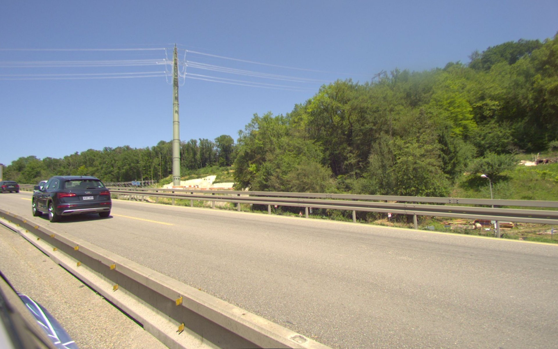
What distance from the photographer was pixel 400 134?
1930 inches

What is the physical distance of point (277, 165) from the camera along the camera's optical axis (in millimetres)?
58916

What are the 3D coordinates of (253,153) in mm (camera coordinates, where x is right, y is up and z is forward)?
(-5774, 5237, 79638)

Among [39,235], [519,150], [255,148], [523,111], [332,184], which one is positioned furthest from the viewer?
[255,148]

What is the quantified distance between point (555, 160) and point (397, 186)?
84.1 ft

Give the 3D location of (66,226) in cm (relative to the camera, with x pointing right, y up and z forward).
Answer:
(-667, -165, 932)

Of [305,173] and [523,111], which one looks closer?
[305,173]

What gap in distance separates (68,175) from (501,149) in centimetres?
6402

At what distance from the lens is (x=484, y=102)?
183ft

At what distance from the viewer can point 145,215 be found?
12105 millimetres

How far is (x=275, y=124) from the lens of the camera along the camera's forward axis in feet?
232

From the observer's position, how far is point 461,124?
5383cm

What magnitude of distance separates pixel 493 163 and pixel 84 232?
50310 millimetres

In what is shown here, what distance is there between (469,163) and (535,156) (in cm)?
1254

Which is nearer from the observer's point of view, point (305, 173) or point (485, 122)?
point (305, 173)

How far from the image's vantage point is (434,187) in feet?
130

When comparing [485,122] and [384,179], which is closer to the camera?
[384,179]

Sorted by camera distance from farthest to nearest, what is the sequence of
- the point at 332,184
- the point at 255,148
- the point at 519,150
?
the point at 255,148 > the point at 519,150 > the point at 332,184

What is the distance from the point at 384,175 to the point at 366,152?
492 inches

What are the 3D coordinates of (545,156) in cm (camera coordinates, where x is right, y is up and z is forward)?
(4293, 263, 4601)

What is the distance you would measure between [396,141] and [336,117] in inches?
781

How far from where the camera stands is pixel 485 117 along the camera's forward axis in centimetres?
5845

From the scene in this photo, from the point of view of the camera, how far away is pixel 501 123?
52.9 m
